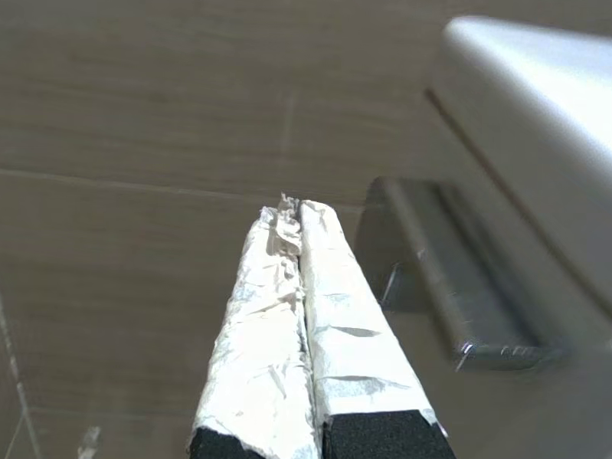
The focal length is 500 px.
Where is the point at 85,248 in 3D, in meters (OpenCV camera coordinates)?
(-0.189, 0.016, 0.402)

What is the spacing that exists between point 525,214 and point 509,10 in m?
0.252

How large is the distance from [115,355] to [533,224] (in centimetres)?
43.3

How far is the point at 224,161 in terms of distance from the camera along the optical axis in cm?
37.7

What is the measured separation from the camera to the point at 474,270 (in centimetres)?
16.9

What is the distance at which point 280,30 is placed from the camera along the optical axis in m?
0.335

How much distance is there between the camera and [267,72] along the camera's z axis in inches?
13.66

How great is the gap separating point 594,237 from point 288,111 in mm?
257

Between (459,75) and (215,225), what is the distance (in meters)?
0.245

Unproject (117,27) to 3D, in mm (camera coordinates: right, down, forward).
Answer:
(-124, -133, 314)

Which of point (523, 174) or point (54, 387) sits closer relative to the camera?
point (523, 174)

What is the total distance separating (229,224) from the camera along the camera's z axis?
1.331 feet

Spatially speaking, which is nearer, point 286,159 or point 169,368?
point 286,159

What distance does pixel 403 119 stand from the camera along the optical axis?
37.7 cm

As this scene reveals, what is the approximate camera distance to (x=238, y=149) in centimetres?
37.3

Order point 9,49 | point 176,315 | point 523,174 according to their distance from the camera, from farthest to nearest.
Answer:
point 176,315 → point 9,49 → point 523,174

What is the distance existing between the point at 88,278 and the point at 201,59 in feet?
0.716

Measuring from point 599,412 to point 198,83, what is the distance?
29.7 cm

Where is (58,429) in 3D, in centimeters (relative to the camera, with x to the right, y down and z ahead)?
(-29.1, 23.6, 53.8)

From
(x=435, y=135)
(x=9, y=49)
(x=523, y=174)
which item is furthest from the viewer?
(x=9, y=49)

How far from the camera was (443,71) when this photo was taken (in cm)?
22.5

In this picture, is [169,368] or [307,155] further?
[169,368]

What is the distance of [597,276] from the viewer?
136 mm
